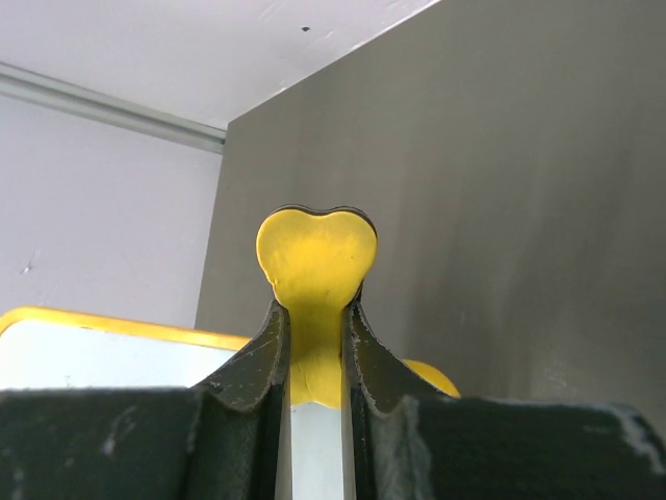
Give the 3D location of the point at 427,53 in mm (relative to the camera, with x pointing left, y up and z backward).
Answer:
(-54, 114, -231)

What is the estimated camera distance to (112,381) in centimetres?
17.0

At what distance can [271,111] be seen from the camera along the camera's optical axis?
41.9 cm

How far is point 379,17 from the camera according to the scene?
0.849 ft

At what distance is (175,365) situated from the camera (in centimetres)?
17.3

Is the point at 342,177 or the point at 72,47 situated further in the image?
the point at 72,47

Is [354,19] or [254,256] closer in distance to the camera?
[354,19]

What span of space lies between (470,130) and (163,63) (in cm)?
33.3

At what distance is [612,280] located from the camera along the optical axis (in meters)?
0.134

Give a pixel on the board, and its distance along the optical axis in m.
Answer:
(104,359), 0.171 m

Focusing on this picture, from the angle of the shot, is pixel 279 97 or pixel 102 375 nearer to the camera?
pixel 102 375

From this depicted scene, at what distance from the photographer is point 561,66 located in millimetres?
161

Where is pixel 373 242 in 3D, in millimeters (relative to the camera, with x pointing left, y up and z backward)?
(-12, 4, -127)

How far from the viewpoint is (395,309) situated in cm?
22.1

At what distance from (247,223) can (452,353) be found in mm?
293

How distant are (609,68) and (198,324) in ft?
1.620

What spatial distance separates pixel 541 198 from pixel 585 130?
0.028 metres

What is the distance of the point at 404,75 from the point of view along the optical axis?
245 mm
